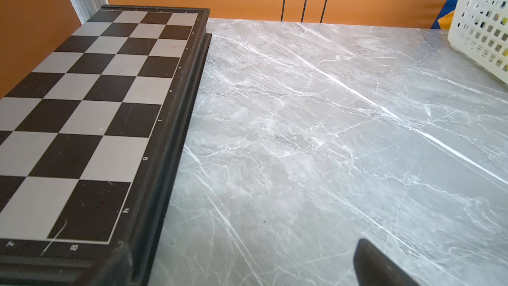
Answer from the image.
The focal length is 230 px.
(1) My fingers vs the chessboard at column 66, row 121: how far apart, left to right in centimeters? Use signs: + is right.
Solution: -14.4
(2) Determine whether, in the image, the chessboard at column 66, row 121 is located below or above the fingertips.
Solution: above
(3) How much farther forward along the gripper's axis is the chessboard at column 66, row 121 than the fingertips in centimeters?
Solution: 10.4
